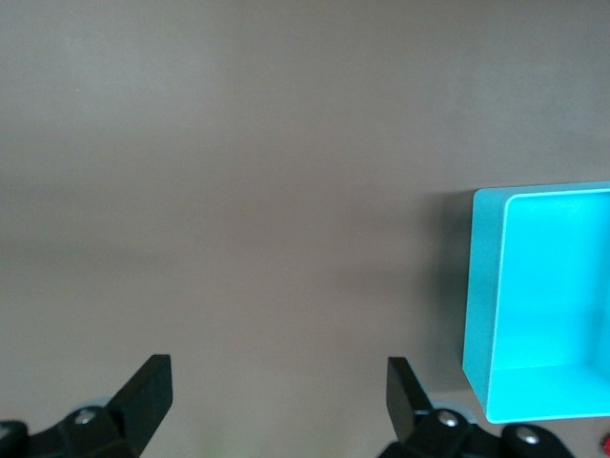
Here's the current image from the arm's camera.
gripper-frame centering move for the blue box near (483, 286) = 254 mm to the right, 55 mm down
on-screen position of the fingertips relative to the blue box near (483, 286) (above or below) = below
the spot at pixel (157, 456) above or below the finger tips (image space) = below
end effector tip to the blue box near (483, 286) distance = 420 mm
